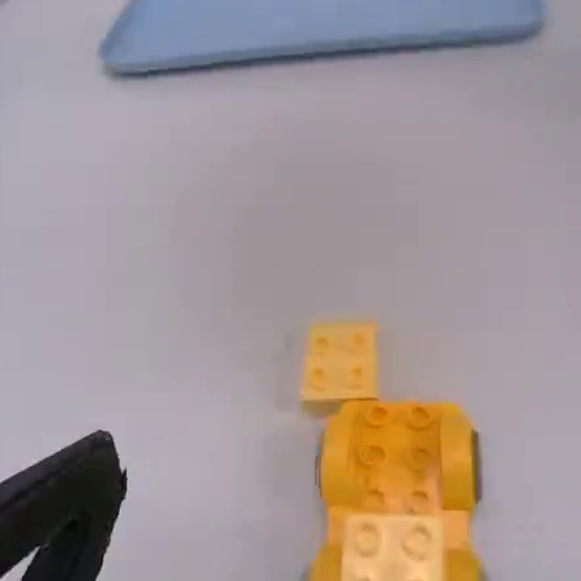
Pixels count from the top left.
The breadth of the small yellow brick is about 33 mm.
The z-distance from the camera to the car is 192 mm.
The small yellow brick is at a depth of 227 mm.
